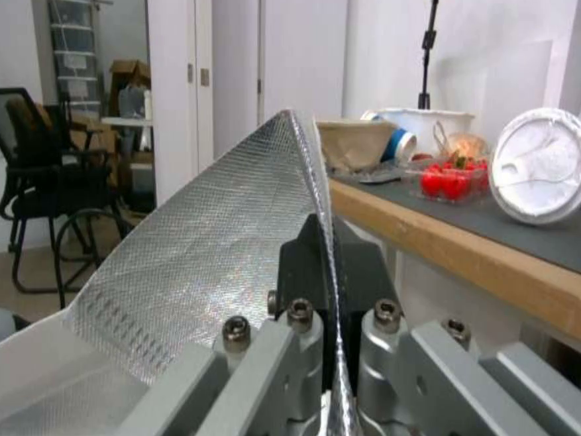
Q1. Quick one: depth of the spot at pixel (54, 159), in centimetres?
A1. 175.4 centimetres

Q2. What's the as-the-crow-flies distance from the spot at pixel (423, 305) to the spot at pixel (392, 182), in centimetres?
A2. 78.9 centimetres

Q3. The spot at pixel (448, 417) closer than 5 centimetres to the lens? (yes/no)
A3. no

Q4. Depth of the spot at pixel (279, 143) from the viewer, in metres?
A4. 0.163 metres

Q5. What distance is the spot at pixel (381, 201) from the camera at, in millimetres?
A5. 399 millimetres

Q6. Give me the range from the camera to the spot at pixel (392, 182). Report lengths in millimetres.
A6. 504 millimetres

